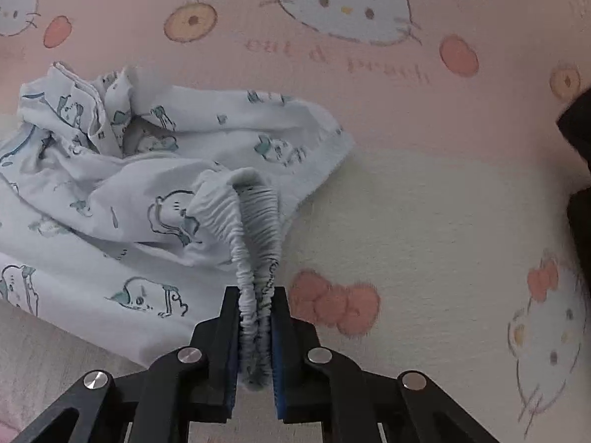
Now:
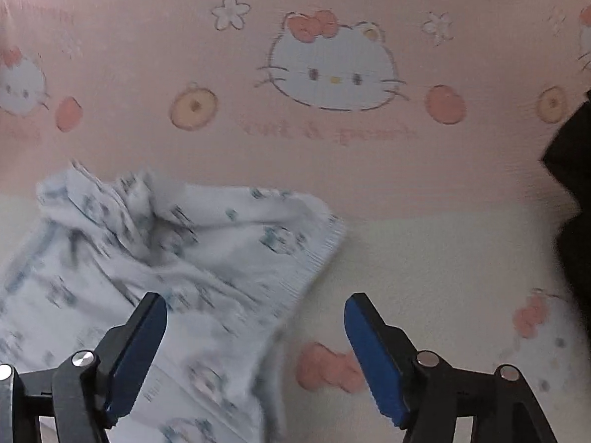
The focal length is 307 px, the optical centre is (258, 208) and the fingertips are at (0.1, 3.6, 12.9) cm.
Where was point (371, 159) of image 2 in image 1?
[380, 88]
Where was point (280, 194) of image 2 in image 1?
[280, 99]
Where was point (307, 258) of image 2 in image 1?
[306, 170]
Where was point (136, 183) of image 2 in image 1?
[118, 78]
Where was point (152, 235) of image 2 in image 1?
[128, 137]
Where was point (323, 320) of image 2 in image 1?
[320, 245]
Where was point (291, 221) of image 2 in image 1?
[290, 131]
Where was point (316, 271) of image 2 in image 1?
[315, 185]
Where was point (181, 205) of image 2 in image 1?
[165, 105]
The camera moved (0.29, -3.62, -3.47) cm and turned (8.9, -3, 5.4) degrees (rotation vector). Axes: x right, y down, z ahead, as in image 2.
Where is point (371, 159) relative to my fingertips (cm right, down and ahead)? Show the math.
Same point in image 1: (380, 88)
Lens distortion: too large to triangulate
Depth ≈ 31.1 cm
Right of the camera ≈ 12.1 cm
Down from the camera ≈ -5.3 cm
From the fingertips = (right, down, depth) - fingertips = (12.1, -5.3, 31.1) - (0.1, 3.6, 12.9) = (12.0, -8.9, 18.2) cm
Between the fingers? no
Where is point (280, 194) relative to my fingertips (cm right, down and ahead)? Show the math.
Same point in image 1: (280, 99)
Lens distortion: too large to triangulate
Depth ≈ 27.0 cm
Right of the camera = (x - centre x) × depth / focal length = (280 - 258) × 27.0 / 307 = 1.9 cm
Down from the camera = (y - centre y) × depth / focal length = (194 - 208) × 27.0 / 307 = -1.2 cm
From the fingertips = (right, down, depth) - fingertips = (1.9, -1.2, 27.0) - (0.1, 3.6, 12.9) = (1.8, -4.8, 14.1) cm
Between the fingers? no
